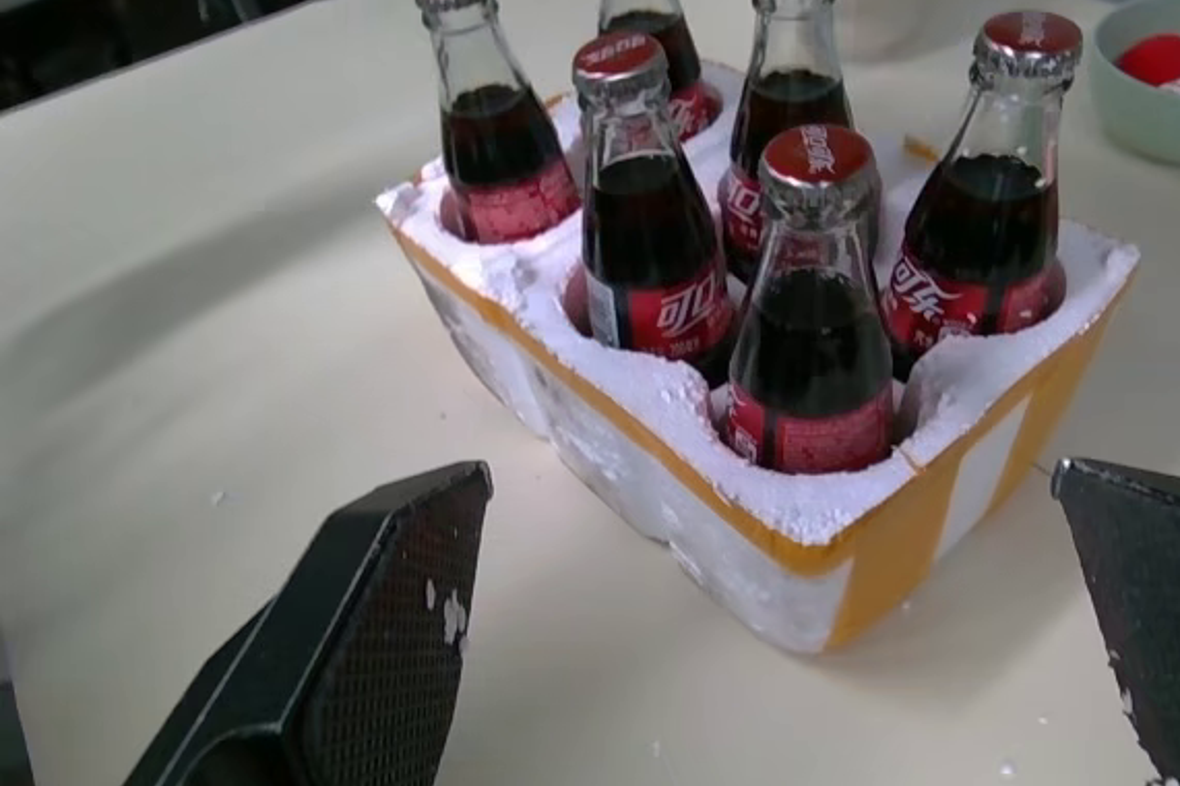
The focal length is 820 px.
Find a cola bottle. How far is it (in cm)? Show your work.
Position in the image: (811, 365)
Endpoints: (809, 127), (809, 472)
Size in pixels = 472 − 127 = 345 px
Real size ≈ 9.6 cm
Depth = focal length × real size / size in pixels = 820 × 9.6 / 345 = 22.8 cm
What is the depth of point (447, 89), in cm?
29.8
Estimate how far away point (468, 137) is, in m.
0.31
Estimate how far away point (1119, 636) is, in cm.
8.8
